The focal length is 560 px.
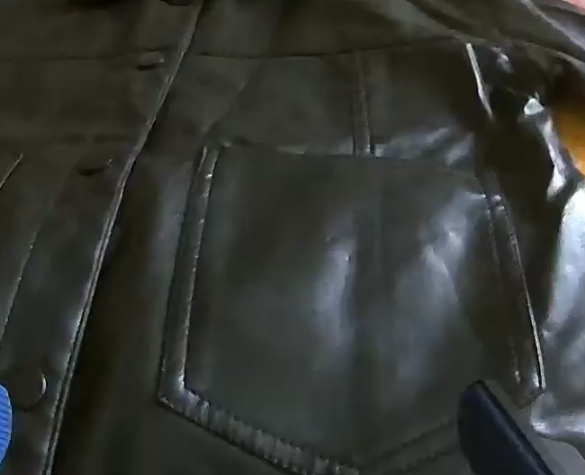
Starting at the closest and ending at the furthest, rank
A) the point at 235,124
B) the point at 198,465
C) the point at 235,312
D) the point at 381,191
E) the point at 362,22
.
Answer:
the point at 198,465
the point at 235,312
the point at 381,191
the point at 235,124
the point at 362,22

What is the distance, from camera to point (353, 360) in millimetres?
182

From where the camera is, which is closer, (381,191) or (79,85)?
(381,191)

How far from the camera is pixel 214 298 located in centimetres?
19.6

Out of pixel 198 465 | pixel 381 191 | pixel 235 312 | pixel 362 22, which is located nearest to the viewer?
pixel 198 465

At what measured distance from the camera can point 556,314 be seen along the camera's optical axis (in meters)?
0.186

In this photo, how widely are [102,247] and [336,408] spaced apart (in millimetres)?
108

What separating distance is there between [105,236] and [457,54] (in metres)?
0.222

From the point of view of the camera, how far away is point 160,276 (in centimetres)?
20.0

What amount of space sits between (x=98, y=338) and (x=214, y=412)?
50 mm

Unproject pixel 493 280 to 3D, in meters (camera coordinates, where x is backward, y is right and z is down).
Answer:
(-0.204, 0.078, 0.016)

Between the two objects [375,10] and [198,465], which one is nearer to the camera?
[198,465]

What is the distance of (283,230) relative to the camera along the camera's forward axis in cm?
21.9

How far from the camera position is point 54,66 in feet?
1.039

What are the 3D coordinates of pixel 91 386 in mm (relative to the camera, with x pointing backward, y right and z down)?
(-172, -66, 50)

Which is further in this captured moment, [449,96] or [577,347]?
[449,96]

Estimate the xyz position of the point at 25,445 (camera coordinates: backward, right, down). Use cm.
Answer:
(-15.7, -8.6, 6.9)

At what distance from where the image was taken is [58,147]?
9.98 inches

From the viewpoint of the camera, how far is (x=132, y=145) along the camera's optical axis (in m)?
0.253

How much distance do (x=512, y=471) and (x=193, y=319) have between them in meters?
0.126

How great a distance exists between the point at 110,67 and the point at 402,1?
20.6 cm

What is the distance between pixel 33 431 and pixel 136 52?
24.7 cm

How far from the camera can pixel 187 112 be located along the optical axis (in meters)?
0.283
